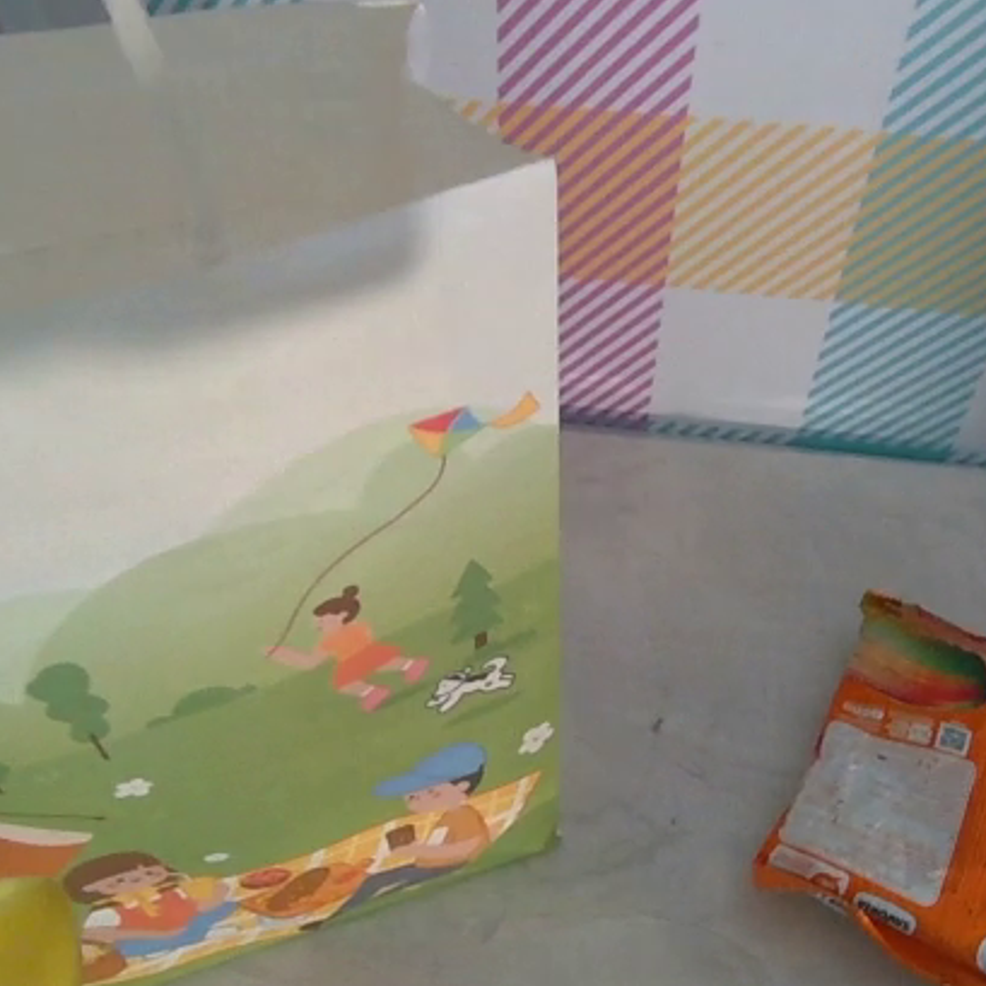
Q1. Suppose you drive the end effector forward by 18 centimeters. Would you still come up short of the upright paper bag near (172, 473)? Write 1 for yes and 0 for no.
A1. 0

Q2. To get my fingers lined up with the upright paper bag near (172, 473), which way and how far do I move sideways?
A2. 7.0 centimeters to the left.

